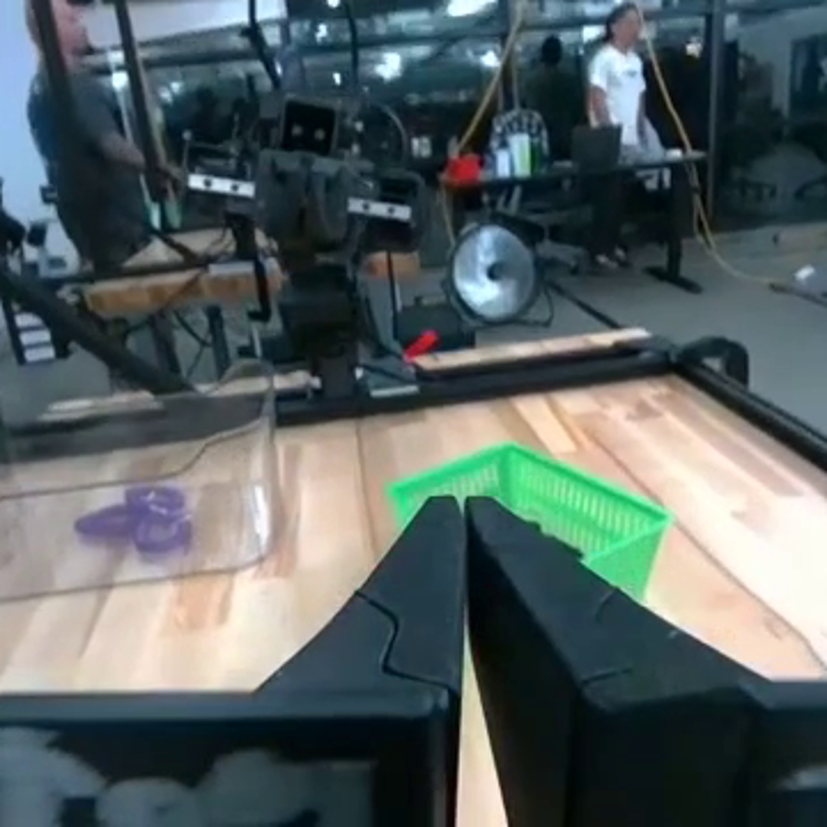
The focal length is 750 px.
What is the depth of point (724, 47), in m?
4.73
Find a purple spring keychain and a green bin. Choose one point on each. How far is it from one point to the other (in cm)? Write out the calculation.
Purple spring keychain: at (148, 520), depth ≈ 50.8 cm
Green bin: at (593, 515), depth ≈ 48.1 cm
Difference across the image ≈ 29.6 cm
Depth difference = 50.8 - 48.1 = 2.7 cm
Total distance = √(difference across the image² + depth difference²) = √(29.6² + 2.7²) = 29.7 cm
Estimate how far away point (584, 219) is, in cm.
510.8
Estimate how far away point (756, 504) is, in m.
0.54
